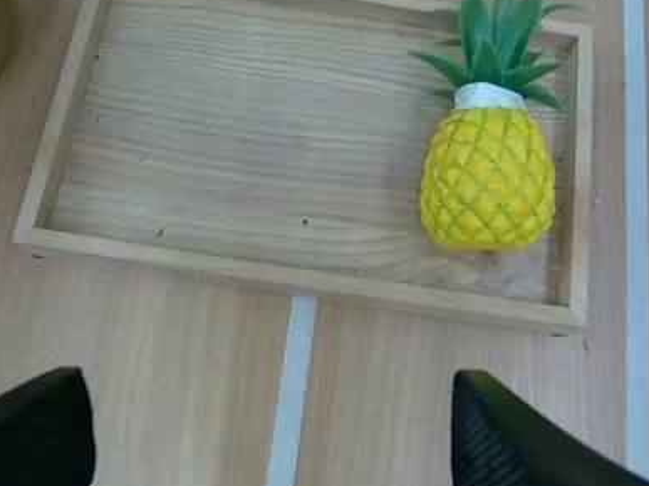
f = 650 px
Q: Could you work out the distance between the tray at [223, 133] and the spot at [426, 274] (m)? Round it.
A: 0.12
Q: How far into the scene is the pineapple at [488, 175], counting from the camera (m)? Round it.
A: 0.26
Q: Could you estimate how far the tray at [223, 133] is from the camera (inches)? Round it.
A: 13
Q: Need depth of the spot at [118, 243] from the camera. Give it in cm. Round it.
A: 29
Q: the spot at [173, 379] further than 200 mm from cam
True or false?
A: True
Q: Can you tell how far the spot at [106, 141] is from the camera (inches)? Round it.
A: 13
